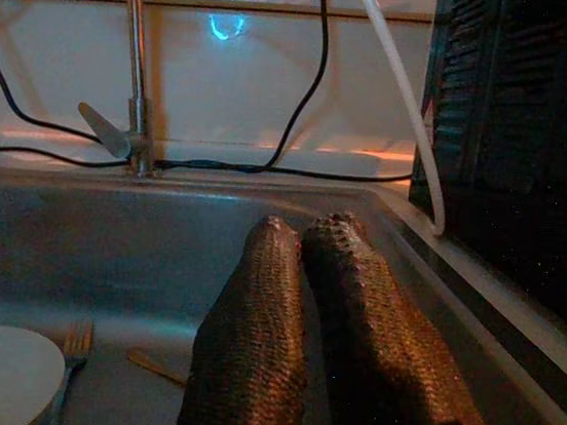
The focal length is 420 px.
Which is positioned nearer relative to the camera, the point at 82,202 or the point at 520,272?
the point at 520,272

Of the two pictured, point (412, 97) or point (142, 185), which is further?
point (142, 185)

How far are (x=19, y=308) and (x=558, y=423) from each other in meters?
0.499

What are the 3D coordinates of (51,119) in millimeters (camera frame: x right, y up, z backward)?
(-286, 115, -498)

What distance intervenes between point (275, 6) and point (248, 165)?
0.187 m

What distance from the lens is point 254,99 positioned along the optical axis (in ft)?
1.654

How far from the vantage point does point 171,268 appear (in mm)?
452

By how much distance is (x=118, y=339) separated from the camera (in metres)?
0.455

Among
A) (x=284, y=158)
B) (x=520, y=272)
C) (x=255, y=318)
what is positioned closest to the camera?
(x=255, y=318)

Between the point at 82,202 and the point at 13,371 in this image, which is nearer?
the point at 13,371

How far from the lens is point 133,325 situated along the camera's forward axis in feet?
1.515

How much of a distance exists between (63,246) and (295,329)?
45.5cm

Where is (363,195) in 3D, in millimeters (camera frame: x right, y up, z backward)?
(86, 19, -449)

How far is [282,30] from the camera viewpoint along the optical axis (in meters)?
0.472

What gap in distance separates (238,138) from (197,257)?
16.7 centimetres

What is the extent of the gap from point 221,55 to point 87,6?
15.7 cm

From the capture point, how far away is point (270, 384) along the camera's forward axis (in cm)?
5.6

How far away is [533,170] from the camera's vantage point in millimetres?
221

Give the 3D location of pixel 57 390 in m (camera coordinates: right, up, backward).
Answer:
(-0.180, -0.142, -0.328)

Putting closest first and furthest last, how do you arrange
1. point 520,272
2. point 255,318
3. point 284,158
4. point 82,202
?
point 255,318
point 520,272
point 82,202
point 284,158

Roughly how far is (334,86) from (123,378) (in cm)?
40.0

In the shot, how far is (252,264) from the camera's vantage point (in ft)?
0.246

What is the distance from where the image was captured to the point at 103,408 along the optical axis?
1.270 ft
